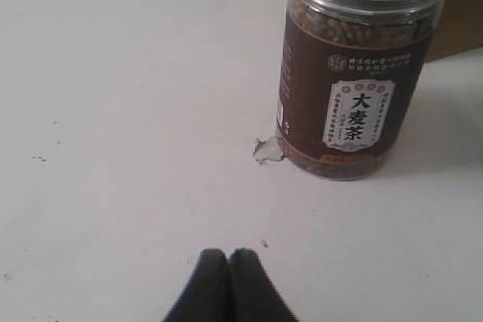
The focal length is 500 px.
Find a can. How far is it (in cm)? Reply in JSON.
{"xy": [361, 51], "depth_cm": 23.0}
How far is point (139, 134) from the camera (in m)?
0.329
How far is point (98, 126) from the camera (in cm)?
33.4
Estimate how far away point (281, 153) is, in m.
0.316
